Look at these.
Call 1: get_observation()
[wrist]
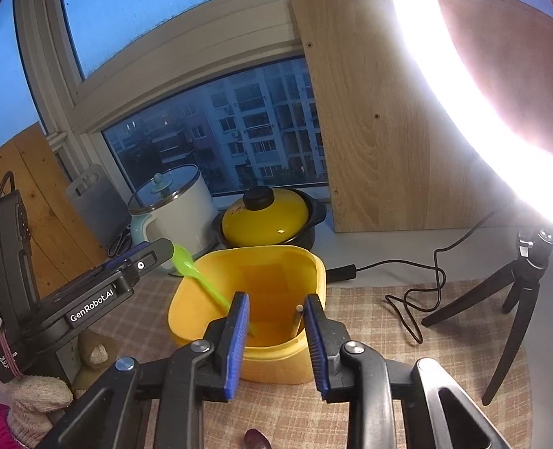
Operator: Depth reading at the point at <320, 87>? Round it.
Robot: I'd say 0.33 m.
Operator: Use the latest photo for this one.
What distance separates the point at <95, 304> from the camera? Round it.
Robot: The camera is 0.11 m from the point at <95, 304>.
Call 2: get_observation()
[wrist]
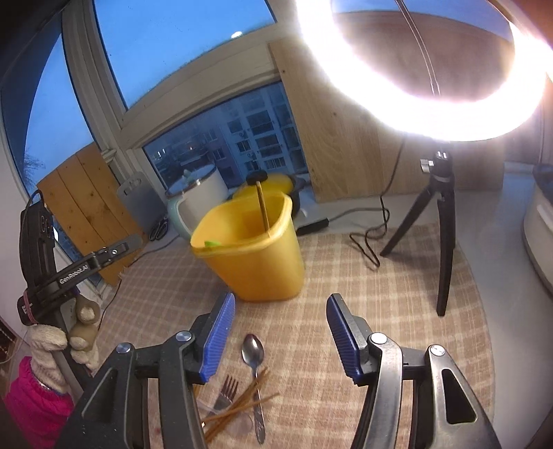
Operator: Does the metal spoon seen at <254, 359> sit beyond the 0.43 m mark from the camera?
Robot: nope
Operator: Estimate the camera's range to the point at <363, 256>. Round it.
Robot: Looks like 0.35 m.
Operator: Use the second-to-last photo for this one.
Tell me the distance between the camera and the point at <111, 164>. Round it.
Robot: Its depth is about 0.62 m.
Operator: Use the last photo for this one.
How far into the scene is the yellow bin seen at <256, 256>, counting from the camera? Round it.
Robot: The depth is 0.26 m.
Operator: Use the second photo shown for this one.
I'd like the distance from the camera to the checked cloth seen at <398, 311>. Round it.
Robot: 0.26 m, roughly.
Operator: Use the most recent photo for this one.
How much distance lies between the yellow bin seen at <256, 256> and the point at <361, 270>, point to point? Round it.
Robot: roughly 0.18 m
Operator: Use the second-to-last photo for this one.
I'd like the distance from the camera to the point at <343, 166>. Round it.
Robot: Maybe 0.39 m.
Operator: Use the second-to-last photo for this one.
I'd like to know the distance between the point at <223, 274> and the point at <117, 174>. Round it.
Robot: That's roughly 0.59 m.
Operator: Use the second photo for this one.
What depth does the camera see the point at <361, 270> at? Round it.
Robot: It's 0.33 m away.
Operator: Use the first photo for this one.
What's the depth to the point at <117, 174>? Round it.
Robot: 0.64 m, roughly.
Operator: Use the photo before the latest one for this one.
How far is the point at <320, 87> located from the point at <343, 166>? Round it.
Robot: Roughly 0.13 m in a straight line.
